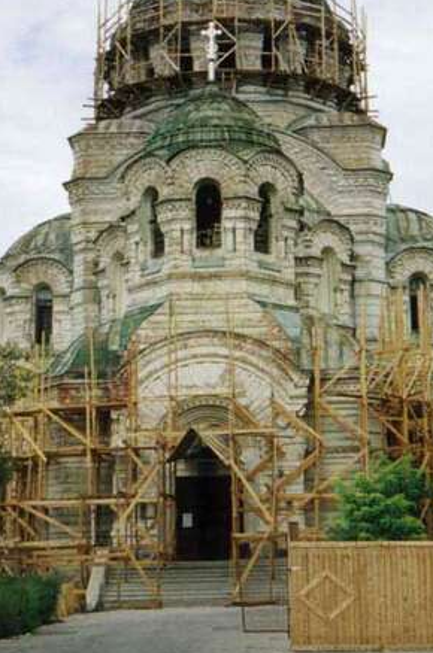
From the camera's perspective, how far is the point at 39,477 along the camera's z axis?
27.5m

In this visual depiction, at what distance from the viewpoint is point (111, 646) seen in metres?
18.4

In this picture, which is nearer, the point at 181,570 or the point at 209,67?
the point at 181,570

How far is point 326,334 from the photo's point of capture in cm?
2903

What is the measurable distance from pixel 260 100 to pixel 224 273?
362 inches

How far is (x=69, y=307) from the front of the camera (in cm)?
3524

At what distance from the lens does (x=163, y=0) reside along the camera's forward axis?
36958 millimetres

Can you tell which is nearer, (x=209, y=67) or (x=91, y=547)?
(x=91, y=547)

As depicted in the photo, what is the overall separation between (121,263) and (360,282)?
6146 mm

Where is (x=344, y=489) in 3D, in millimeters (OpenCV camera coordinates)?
(2224, 2840, 23204)

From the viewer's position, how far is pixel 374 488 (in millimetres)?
23117

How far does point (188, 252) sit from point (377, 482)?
741cm

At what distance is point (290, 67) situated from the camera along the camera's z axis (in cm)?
3613

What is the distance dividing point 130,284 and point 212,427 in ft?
14.3

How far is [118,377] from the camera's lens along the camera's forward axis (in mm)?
27215

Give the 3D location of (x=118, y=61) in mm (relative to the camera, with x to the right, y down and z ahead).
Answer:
(-2798, -7557, 37557)

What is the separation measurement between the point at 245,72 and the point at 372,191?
4868mm

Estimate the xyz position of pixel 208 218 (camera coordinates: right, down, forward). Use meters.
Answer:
(-0.18, -2.41, 29.44)

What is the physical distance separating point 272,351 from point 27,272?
1149 centimetres

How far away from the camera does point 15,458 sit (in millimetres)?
26917
